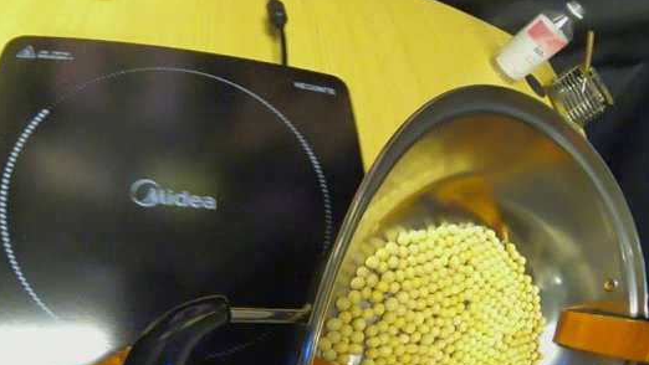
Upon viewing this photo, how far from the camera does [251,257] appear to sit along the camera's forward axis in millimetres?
220

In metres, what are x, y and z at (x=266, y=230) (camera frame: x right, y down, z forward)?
(-0.034, 0.032, 0.232)

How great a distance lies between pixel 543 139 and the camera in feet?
0.719

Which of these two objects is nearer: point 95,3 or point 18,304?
point 18,304

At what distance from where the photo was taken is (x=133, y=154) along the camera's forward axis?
214mm

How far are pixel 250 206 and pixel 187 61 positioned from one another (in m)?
0.129

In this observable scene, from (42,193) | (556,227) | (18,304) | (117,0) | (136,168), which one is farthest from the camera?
(117,0)

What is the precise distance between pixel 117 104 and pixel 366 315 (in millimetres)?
206

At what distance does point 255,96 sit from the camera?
0.272 metres

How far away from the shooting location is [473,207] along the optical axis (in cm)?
25.9

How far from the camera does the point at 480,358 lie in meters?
0.220

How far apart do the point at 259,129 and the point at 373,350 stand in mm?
171

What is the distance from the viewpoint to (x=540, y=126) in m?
0.212

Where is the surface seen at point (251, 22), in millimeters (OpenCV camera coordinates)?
(-66, -186, 372)

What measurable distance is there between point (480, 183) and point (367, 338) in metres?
0.129

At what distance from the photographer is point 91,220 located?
187mm

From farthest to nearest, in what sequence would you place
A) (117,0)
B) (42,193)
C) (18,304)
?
(117,0) → (42,193) → (18,304)

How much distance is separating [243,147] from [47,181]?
4.88 inches

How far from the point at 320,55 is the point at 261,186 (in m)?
0.219

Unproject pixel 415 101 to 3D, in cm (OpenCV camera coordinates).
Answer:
(10.4, -10.0, 42.6)

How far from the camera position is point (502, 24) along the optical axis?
1.987 feet

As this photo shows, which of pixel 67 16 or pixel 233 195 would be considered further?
pixel 67 16

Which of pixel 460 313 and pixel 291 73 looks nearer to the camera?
pixel 460 313
